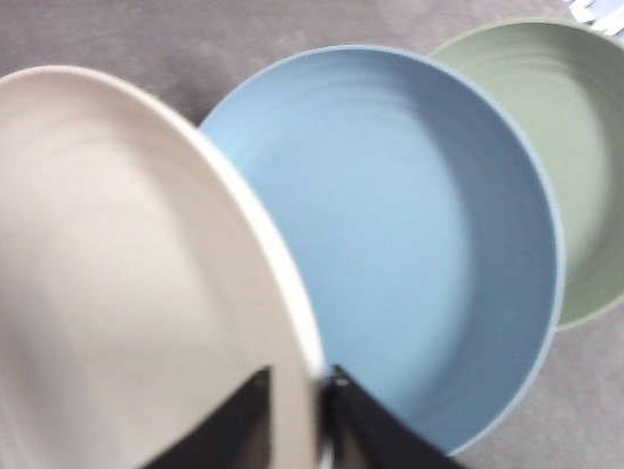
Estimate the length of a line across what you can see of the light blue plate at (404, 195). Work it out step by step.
True size ≈ 17.0 cm
Edge pixels: (318, 50), (510, 404)
Size in the image = sqrt((510 - 318)^2 + (404 - 50)^2) = 403 px
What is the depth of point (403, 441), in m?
0.091
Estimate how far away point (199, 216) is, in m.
0.157
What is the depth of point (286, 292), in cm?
12.4
